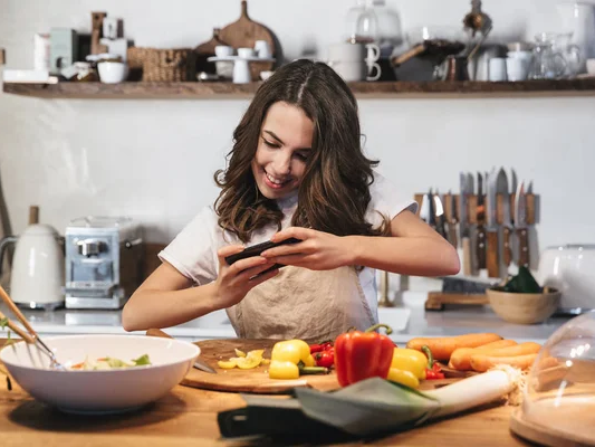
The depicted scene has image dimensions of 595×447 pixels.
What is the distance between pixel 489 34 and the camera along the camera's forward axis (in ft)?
12.1

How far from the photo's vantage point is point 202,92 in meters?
3.62

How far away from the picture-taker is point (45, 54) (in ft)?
12.4

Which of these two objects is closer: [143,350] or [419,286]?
[143,350]

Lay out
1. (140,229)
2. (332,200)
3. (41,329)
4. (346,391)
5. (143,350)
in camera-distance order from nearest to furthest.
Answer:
(346,391), (143,350), (332,200), (41,329), (140,229)

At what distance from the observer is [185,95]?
3.76 meters

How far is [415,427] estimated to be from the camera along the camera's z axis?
141cm

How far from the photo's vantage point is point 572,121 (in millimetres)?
3690

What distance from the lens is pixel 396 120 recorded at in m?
3.76

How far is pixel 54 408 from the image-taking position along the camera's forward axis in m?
1.50

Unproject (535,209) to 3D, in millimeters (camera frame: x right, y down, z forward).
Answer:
(973, -57, 3722)

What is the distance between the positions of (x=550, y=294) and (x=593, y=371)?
1851 millimetres

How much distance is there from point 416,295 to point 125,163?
1.36 metres

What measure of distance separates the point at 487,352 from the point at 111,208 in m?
2.49

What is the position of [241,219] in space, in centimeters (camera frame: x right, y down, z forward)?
(-15, -1, 236)

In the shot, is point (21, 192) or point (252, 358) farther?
point (21, 192)

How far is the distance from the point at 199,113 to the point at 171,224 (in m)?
0.49

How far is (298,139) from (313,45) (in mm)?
1690

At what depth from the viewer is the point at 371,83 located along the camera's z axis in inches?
139

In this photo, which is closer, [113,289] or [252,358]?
[252,358]

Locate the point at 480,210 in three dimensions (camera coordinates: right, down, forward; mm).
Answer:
(742, -52, 3683)

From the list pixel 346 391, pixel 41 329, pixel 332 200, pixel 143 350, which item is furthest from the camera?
pixel 41 329

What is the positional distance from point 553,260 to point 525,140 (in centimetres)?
54
